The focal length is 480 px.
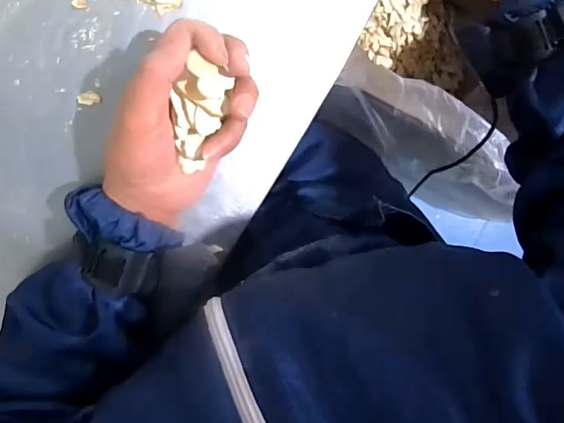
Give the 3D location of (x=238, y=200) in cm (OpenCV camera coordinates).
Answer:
(-3.3, -0.9, 37.2)

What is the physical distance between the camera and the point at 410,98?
490 millimetres

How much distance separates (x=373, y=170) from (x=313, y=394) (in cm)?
35.0

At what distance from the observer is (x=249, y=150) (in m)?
0.36

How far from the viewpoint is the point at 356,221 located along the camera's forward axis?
344mm

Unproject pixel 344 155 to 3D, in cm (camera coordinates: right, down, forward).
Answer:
(6.9, -5.9, 51.5)

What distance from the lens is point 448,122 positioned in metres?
0.50

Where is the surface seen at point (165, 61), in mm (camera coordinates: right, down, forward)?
(-66, -85, 258)

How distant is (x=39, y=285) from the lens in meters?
0.31

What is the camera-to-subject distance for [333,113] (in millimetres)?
531

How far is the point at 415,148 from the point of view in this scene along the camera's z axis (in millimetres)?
526

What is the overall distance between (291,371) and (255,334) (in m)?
0.03

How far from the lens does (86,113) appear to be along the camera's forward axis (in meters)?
0.33

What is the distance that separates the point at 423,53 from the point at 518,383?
31.18 inches

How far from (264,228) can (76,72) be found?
0.650ft

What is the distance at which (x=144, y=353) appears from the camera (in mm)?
284
